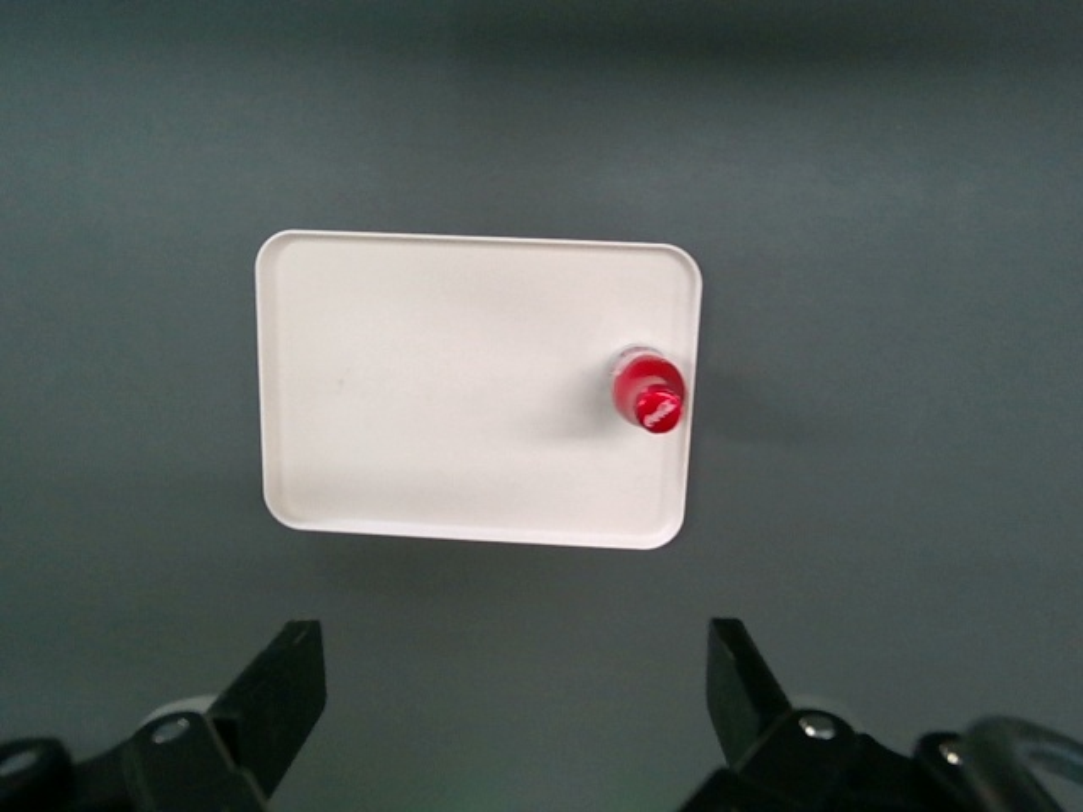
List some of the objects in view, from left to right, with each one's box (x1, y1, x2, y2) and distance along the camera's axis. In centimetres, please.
white tray: [256, 230, 701, 550], 57.7 cm
red bottle: [613, 347, 685, 433], 43.5 cm

